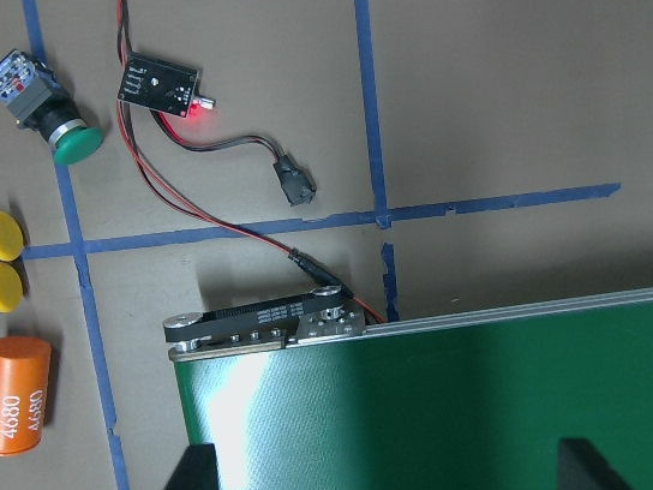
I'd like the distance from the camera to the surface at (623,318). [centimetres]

I'd say 36.9 centimetres.

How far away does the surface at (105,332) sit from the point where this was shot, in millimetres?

It's roughly 453 millimetres from the lens.

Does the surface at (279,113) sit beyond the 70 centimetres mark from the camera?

No

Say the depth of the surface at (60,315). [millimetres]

That's 453 millimetres.

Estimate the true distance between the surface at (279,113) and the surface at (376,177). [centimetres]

Looks like 8.8 centimetres.

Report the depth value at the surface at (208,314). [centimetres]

39.6 centimetres.

